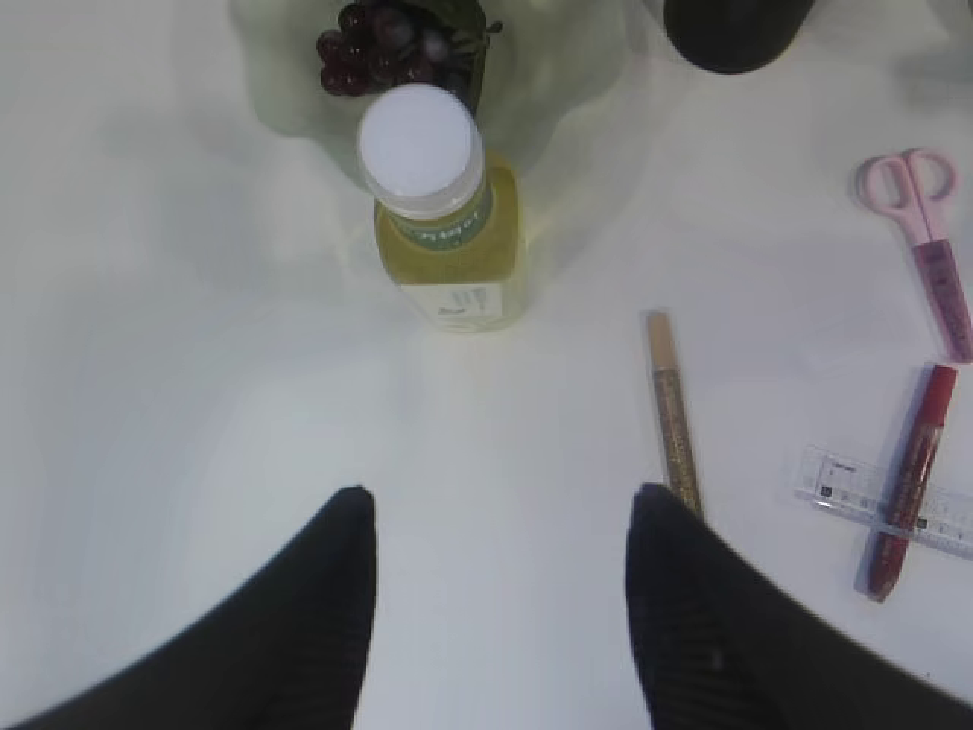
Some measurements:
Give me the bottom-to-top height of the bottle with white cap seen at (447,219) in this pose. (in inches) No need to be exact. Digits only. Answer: 8
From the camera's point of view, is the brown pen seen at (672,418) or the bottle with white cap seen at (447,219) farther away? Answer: brown pen
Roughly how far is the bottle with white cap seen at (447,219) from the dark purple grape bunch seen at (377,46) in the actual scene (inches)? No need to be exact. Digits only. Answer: 7
